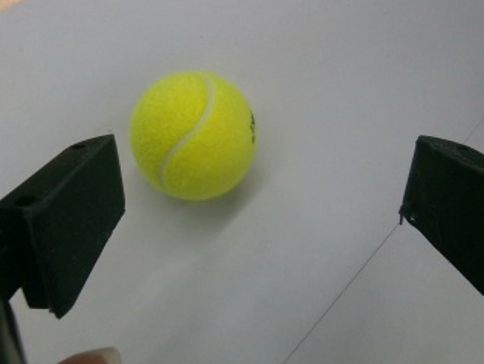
More than 3 inches wide: is that true of the yellow-green tennis ball? no
